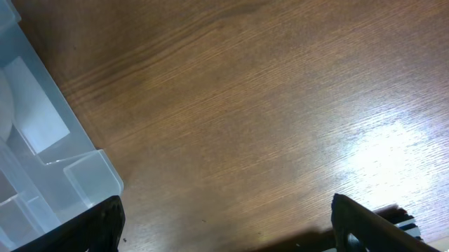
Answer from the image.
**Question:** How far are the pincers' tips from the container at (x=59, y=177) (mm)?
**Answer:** 354

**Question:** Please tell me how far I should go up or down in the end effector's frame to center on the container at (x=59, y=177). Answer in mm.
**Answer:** 144 down

